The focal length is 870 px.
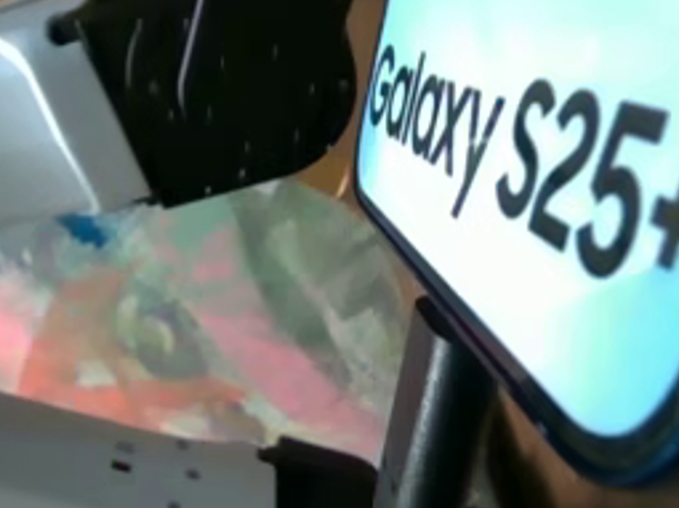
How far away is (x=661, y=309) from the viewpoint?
3.9 centimetres

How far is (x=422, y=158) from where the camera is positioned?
0.078 m

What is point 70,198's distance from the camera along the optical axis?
0.242 meters

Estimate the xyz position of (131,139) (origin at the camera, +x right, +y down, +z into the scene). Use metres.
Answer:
(-0.054, -0.030, 0.231)

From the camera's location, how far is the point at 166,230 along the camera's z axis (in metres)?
0.926

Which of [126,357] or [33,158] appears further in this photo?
[126,357]

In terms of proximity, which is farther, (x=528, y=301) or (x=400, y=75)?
(x=400, y=75)

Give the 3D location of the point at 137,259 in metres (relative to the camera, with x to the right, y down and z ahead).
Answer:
(-0.217, 0.007, 0.938)

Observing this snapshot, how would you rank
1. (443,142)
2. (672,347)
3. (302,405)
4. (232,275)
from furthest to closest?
(302,405), (232,275), (443,142), (672,347)

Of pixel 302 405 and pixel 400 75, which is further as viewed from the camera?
pixel 302 405

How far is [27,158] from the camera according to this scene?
0.774 ft

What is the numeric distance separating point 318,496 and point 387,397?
25.94 inches

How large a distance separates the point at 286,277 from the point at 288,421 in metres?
0.191

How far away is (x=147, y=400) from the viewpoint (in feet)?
3.324

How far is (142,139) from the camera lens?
9.10 inches

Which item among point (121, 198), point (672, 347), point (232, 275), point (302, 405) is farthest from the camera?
point (302, 405)

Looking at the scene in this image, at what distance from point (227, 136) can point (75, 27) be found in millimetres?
45

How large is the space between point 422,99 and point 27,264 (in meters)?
0.915

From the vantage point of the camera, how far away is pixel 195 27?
8.49 inches

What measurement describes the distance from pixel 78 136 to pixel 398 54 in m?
0.157

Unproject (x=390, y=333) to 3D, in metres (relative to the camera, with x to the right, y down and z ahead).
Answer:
(0.059, 0.093, 0.991)

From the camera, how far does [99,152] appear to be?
23.3 cm

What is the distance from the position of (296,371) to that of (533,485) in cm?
55.0
